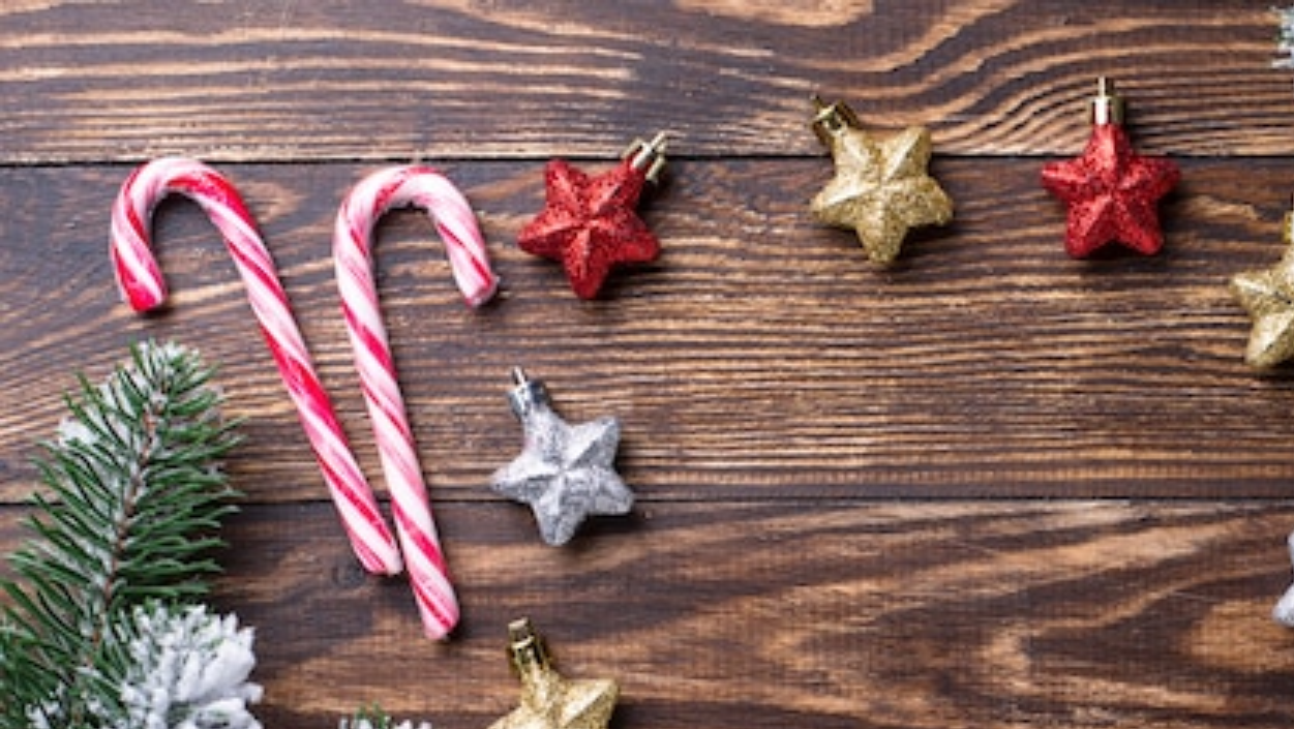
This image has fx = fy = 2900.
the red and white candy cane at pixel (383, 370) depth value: 85 centimetres
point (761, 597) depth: 86 centimetres
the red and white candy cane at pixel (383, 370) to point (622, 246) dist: 8 centimetres
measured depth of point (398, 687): 86 centimetres
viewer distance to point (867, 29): 85 centimetres
